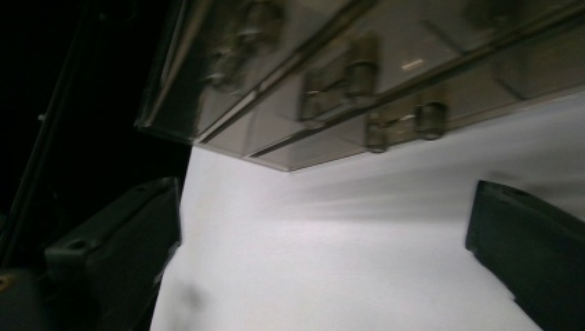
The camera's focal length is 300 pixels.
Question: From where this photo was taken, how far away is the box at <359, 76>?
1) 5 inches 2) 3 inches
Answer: 2

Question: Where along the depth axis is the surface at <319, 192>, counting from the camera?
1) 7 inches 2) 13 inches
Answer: 1

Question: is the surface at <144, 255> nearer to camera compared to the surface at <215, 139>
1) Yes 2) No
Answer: 1

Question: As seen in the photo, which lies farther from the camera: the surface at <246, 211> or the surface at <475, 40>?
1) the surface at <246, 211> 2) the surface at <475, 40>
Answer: 1

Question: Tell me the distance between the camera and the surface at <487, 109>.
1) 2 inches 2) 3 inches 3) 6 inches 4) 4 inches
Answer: 4

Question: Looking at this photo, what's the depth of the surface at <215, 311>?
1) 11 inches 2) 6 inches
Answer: 1

